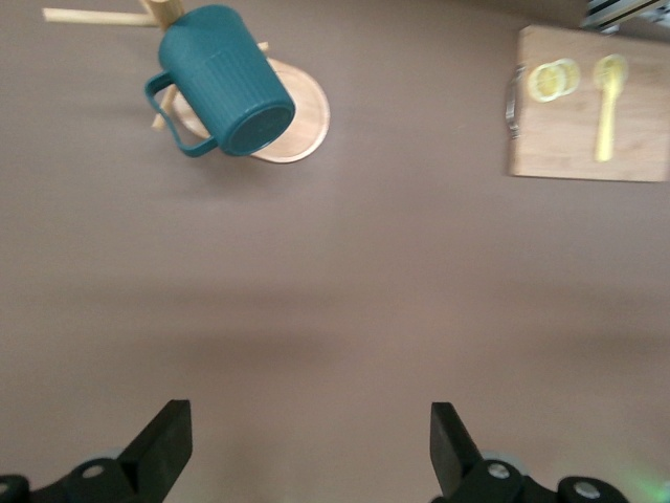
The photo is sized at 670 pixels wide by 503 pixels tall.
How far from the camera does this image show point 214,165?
58.1 cm

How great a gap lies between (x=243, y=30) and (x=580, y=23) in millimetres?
615

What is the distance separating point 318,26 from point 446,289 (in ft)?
1.508

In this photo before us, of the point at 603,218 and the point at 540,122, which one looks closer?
the point at 540,122

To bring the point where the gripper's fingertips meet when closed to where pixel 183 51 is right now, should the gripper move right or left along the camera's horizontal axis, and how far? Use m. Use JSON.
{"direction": "left", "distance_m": 0.113}

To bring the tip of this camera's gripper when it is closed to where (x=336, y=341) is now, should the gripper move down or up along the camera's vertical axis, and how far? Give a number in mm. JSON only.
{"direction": "down", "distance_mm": 77}

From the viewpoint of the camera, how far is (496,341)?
0.738 meters

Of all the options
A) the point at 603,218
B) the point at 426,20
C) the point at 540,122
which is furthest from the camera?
the point at 603,218

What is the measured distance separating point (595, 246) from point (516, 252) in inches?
6.73

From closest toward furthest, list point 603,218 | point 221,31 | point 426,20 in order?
point 221,31 → point 426,20 → point 603,218

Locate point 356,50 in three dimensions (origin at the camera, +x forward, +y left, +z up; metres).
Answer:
(0.603, -0.027, 0.306)

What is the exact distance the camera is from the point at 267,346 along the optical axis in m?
0.639

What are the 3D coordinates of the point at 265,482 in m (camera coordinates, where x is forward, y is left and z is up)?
(0.674, 0.122, -0.379)

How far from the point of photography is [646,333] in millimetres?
820

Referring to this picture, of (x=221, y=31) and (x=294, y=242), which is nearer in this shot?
(x=221, y=31)

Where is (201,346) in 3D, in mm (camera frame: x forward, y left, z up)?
(615, 208, -137)

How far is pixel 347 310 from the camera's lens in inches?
26.04

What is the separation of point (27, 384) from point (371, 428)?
0.527 metres

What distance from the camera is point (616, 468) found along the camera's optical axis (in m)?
0.857

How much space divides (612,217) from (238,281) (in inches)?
27.27

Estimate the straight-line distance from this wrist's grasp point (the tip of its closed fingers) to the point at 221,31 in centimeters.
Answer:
30.1

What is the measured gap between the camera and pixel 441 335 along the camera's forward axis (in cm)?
70.9

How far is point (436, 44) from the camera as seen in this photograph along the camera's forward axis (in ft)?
2.062

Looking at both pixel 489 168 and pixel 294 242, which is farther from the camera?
pixel 489 168

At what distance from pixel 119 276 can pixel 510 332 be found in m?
0.658

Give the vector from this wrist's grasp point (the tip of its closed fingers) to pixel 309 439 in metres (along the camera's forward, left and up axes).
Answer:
(0.516, 0.038, -0.247)

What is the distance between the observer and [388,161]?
640 millimetres
